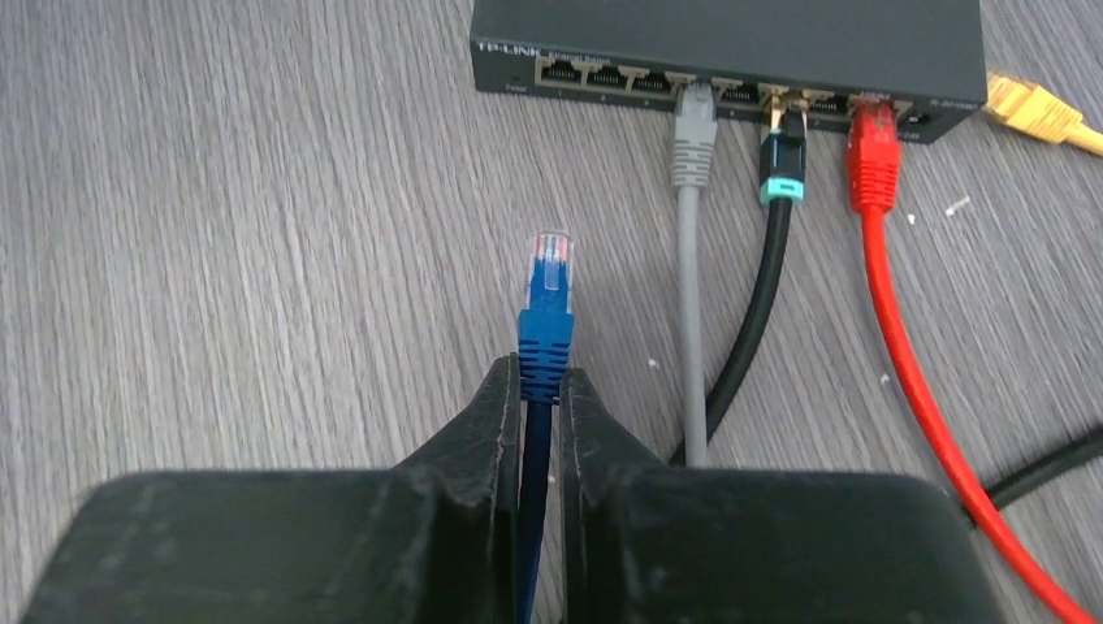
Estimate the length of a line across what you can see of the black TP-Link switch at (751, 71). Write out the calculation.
Actual size ~ 15.7 cm
Edge pixels: (474, 71), (985, 71)
Size in pixels = 985 - 474 = 511 px
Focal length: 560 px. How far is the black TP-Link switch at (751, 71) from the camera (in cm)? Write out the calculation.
Depth = focal length * actual size / size in pixels = 560 * 15.7 / 511 = 17.2 cm
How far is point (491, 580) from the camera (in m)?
0.066
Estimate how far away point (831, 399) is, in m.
0.170
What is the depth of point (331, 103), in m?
0.185
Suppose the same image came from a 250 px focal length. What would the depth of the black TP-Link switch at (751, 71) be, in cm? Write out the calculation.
Depth = focal length * actual size / size in pixels = 250 * 15.7 / 511 = 7.7 cm
